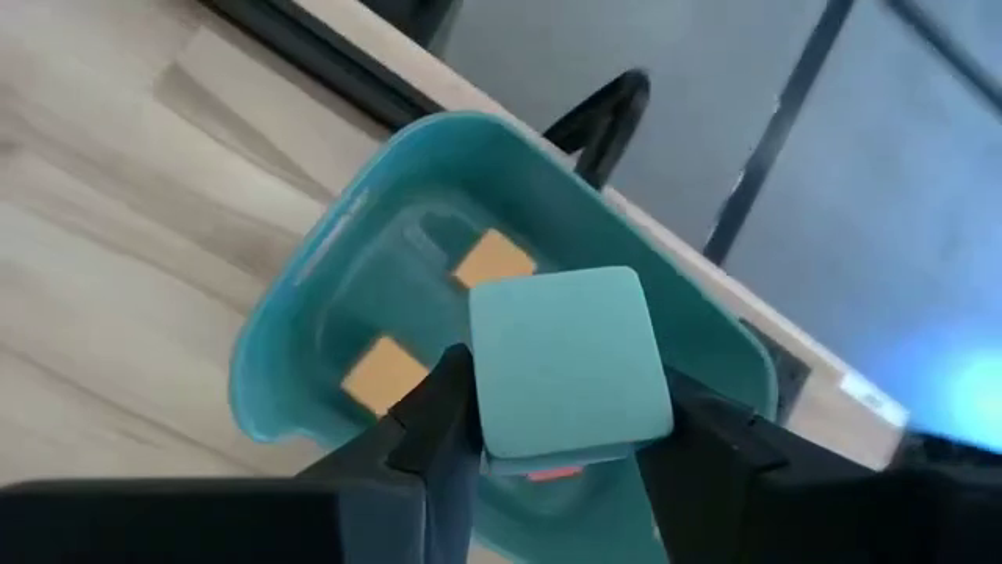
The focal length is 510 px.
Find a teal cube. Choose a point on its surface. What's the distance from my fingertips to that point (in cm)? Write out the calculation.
Where the fingertips would meet: pixel (556, 372), depth ≈ 10.9 cm
Teal cube: pixel (567, 364), depth ≈ 8.4 cm
Ahead = object depth − fingertip depth = 8.4 − 10.9 = -2.5 cm
Right of the fingertips ≈ -0.1 cm
Down from the fingertips ≈ -0.6 cm
Total distance = √(ahead² + right² + down²) = √((-2.5)² + (-0.1)² + (-0.6)²) = 2.6 cm
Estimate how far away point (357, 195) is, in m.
0.19
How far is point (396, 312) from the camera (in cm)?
25.5
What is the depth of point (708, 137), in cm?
85.0
